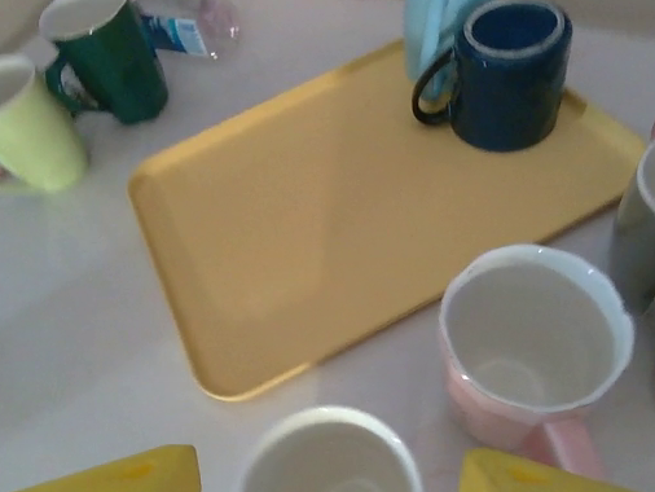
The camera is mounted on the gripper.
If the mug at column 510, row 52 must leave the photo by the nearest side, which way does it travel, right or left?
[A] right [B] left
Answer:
[A]
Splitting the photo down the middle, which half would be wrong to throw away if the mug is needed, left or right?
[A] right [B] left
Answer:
[A]
